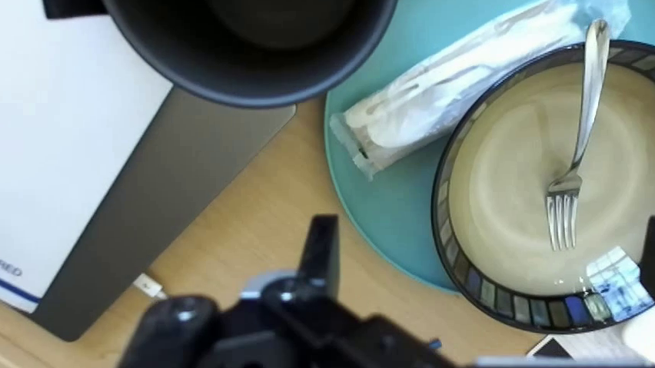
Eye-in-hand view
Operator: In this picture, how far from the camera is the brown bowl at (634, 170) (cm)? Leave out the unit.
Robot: 39.1
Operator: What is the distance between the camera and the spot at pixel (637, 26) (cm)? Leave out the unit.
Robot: 36.7
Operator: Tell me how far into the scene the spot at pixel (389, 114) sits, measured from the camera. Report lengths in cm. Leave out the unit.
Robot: 37.8
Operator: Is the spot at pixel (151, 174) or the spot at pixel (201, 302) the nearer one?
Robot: spot at pixel (201, 302)
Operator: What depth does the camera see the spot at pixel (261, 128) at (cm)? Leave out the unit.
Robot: 36.8
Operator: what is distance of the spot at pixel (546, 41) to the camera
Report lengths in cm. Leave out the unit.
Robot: 36.4
